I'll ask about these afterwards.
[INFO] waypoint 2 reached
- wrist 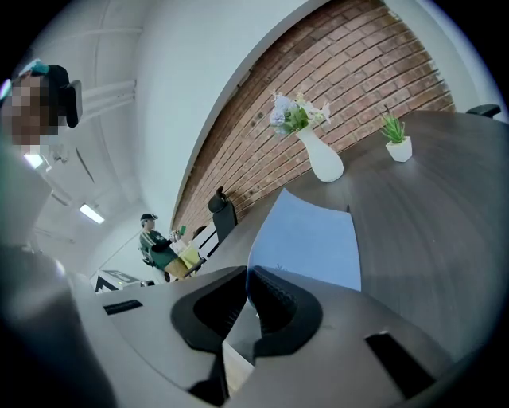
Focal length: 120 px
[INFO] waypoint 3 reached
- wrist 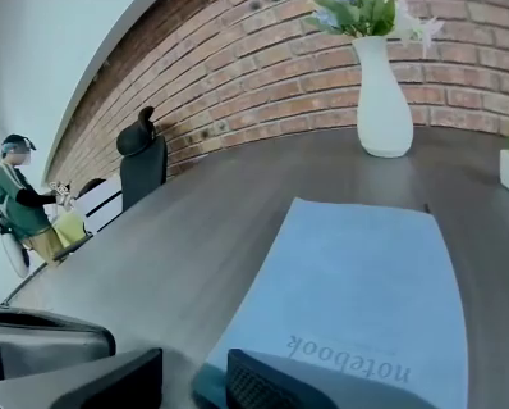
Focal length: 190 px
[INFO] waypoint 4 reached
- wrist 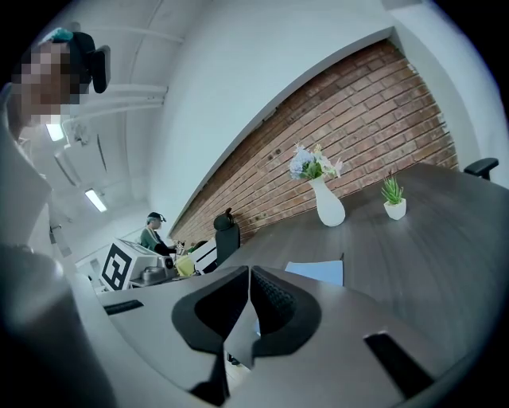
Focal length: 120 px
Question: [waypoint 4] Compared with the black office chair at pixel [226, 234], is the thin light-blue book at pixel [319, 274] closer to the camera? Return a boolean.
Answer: True

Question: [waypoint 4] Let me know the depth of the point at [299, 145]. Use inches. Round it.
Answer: Somewhere near 26 in.

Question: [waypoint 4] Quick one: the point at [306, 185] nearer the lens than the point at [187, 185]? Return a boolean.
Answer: True

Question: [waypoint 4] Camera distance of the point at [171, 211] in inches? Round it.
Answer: Around 83 in.

